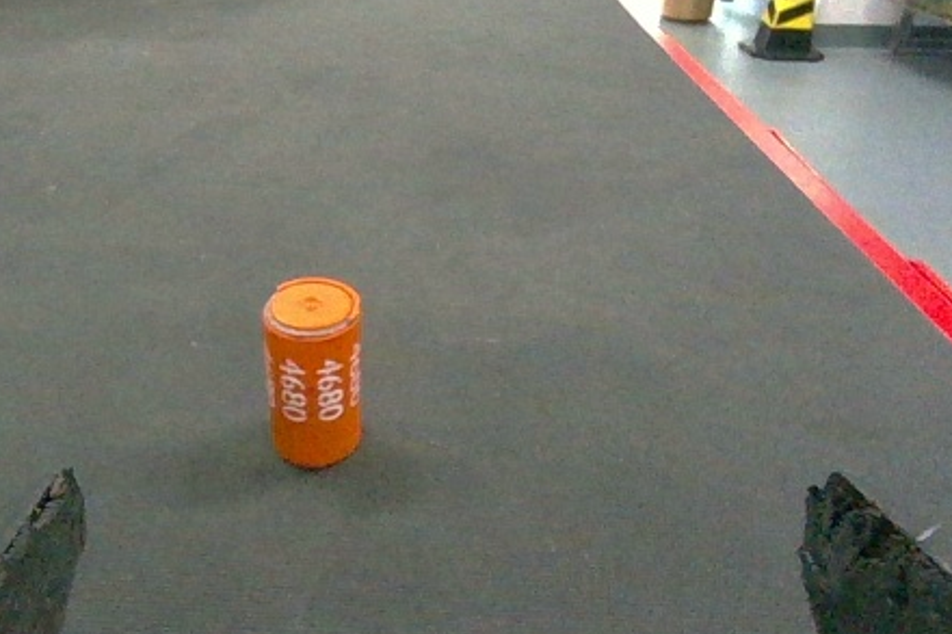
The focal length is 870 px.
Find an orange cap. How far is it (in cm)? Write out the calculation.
Location: (316, 373)
Opposite edges: (312, 278), (312, 468)
Size in the image = 468 - 278 = 190 px
True size ≈ 8.9 cm
Distance = focal length × true size / size in the image = 870 × 8.9 / 190 = 40.8 cm
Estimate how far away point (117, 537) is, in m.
0.373
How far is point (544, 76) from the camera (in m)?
0.977
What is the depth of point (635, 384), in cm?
46.9
